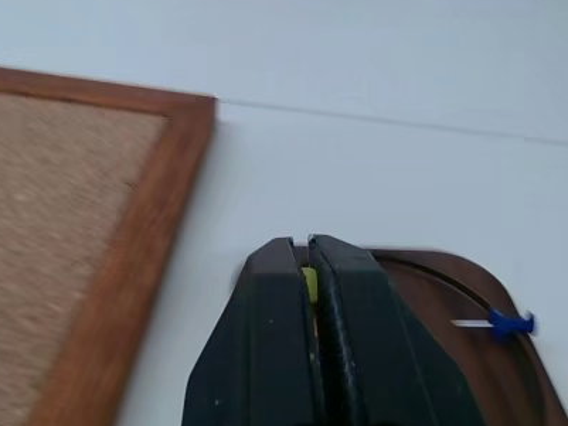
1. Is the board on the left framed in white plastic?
No, its frame is brown and looks wooden.
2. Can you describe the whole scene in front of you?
My dark gripper fingers reach in from the bottom over a white surface, with something yellow visible between them. On the left is part of a cork board with a wooden frame. On the right, a blue pushpin lies on a dark brown tray.
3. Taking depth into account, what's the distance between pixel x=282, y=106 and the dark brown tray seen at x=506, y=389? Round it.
about 17 cm
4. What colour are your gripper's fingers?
Black.
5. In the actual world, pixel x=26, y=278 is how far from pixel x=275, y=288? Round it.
about 12 cm
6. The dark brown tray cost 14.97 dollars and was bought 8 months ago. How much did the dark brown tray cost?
14.97 dollars.
